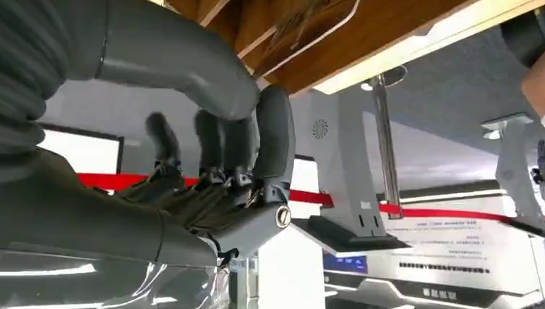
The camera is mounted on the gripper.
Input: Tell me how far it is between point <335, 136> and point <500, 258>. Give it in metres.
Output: 6.54 meters
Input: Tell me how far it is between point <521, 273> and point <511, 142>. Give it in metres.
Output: 4.47 meters
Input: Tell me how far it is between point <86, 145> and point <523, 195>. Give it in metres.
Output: 3.84 meters
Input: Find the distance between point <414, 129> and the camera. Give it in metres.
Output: 3.04 meters
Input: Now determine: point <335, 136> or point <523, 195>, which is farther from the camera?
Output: point <523, 195>
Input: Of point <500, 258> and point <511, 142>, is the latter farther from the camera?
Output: no
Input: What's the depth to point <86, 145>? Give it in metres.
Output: 2.77 meters
